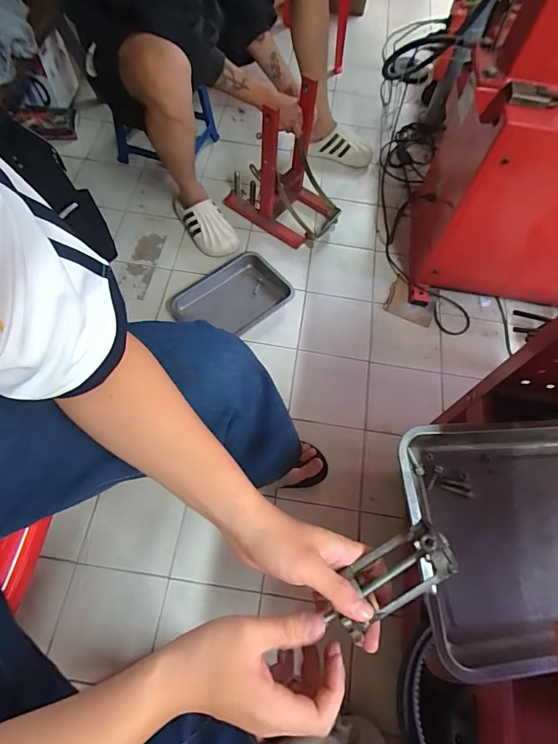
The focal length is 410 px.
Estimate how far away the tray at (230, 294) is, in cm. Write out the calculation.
Opposite edges: (174, 320), (267, 262)
True size ≈ 30.8 cm
Size in pixels = √((267 - 174)² + (320 - 262)²) = 110 px
Distance = focal length × true size / size in pixels = 410 × 30.8 / 110 = 114.8 cm
